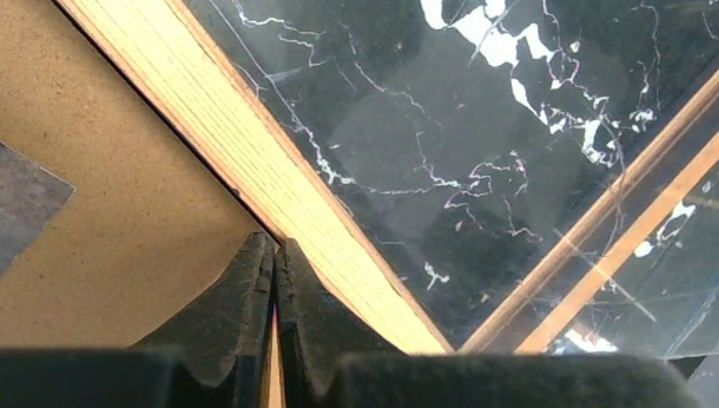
The depth of the spot at pixel [112, 367] is 0.032 m.
distance from the spot at pixel [273, 278] to the spot at pixel [112, 367] is roughly 0.084 m
In camera coordinates, the spot at pixel [273, 278] has a depth of 0.116 m.
The z-distance from the camera to the spot at pixel [270, 14] is 0.141 m.
From the viewpoint of this photo, the spot at pixel [336, 152] is 0.170 m away.
